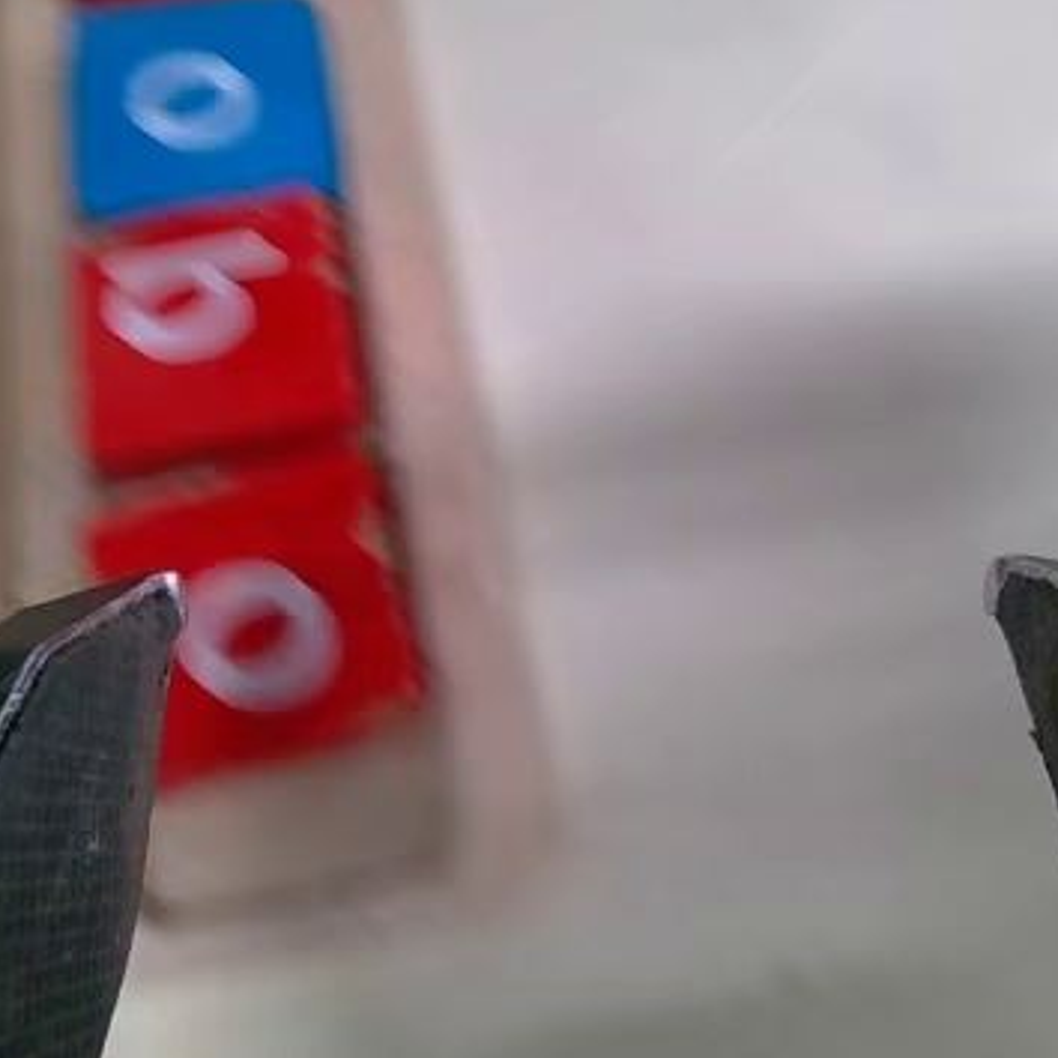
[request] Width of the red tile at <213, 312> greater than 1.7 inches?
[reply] no
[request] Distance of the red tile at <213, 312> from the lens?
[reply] That's 5.2 inches.
